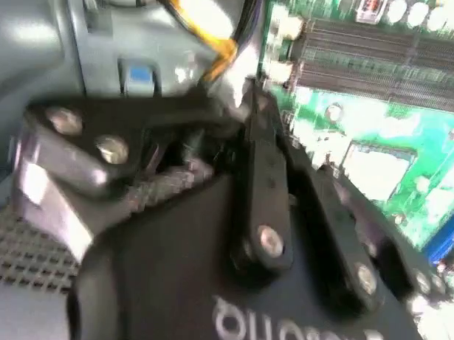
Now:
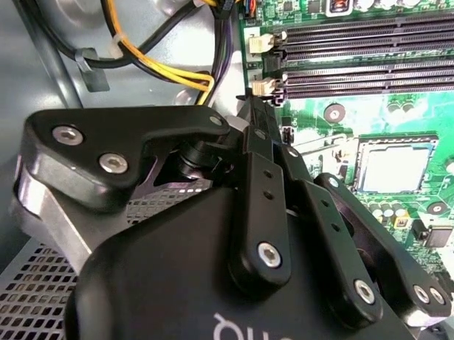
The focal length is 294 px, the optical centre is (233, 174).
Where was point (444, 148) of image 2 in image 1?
[419, 166]
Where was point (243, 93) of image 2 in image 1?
[254, 73]
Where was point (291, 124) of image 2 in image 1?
[292, 113]
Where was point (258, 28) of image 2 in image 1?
[287, 10]
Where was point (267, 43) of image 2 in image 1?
[297, 27]
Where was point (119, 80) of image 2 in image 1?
[125, 28]
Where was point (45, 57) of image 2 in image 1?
out of view
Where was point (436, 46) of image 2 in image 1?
[442, 69]
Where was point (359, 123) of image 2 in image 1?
[355, 125]
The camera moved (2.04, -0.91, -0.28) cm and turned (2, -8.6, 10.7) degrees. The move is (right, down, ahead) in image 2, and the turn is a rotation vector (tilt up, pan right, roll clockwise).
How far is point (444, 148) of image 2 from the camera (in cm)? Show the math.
Same point in image 1: (419, 166)
Lens distortion: small
Corrected for the turn = (419, 166) rotated by (-2, 8.6, -10.7) degrees = (482, 133)
Disparity in x = 482 - 444 = 38 px
Pixels from centre = 482 - 233 = 249 px
Depth = (focal length * move right - pixels from centre * move ahead) / disparity = (294 * 2.04 - 249 * (-0.28)) / 38 = (599.76 - (-69.72)) / 38 = 669.48 / 38 = 17.6 cm
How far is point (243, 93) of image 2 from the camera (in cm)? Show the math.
Same point in image 1: (254, 73)
Lens distortion: small
Corrected for the turn = (254, 73) rotated by (-2, 8.6, -10.7) degrees = (280, 76)
Disparity in x = 280 - 243 = 37 px
Pixels from centre = 280 - 233 = 47 px
Depth = (focal length * move right - pixels from centre * move ahead) / disparity = (294 * 2.04 - 47 * (-0.28)) / 37 = (599.76 - (-13.16)) / 37 = 612.92 / 37 = 16.6 cm
